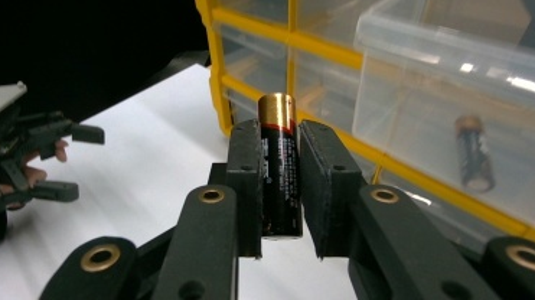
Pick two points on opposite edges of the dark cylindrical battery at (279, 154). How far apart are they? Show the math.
Actual size ≈ 4.1 cm
Endpoints: (277, 94), (282, 236)
Size in the image = √((282 - 277)² + (236 - 94)²) = 142 px
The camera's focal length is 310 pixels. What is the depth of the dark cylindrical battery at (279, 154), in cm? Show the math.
Distance from the camera = focal length × actual size / size in the image = 310 × 4.1 / 142 = 9.0 cm
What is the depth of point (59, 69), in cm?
123.4
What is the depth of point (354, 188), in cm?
6.9
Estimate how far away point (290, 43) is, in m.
0.32
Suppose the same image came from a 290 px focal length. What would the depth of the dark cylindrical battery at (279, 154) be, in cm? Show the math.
Distance from the camera = focal length × actual size / size in the image = 290 × 4.1 / 142 = 8.4 cm
